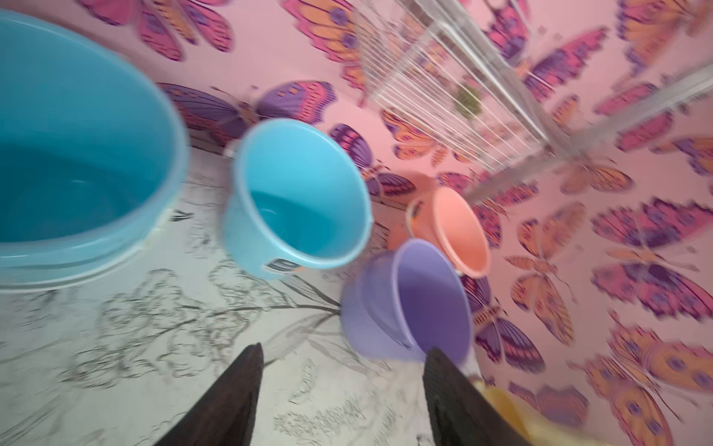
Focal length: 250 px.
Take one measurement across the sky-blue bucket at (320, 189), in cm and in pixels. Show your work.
Real span ≈ 19.8 cm
Edge pixels: (279, 119), (305, 266)
Apparent span = √((305 - 279)² + (266 - 119)²) = 149 px
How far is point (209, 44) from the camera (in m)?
0.34
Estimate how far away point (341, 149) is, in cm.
40.6
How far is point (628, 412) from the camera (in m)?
0.52
